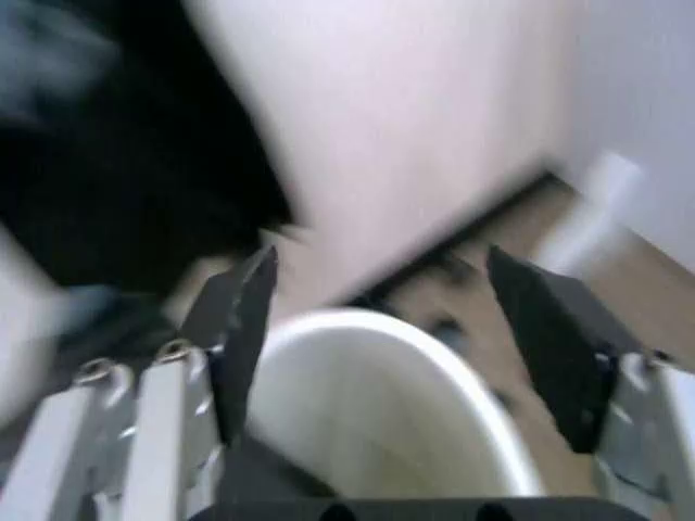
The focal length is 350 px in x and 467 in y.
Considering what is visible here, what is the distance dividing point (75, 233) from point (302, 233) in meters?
0.261

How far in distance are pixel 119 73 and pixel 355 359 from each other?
29.2 cm

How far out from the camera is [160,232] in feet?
1.314

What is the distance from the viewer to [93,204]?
14.16 inches

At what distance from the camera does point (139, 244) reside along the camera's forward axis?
0.396 metres

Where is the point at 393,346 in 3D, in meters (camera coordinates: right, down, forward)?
(0.041, 0.051, 0.286)

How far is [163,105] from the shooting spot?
34.7cm

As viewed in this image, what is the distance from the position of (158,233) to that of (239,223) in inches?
3.56

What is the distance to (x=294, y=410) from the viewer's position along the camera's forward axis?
0.328 meters

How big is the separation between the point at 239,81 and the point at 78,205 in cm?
19.1

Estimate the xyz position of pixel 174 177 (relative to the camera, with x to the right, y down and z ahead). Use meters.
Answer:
(-0.183, -0.070, 0.379)

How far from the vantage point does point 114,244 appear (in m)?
0.385

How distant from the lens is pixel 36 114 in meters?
0.312

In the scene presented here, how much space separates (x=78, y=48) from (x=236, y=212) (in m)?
0.182

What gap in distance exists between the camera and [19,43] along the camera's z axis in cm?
29.0

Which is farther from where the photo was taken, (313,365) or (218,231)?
(218,231)

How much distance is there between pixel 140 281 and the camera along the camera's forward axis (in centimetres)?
41.7

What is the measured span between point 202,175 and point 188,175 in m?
0.014

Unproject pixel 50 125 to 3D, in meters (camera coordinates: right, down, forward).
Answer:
(-0.269, -0.095, 0.319)
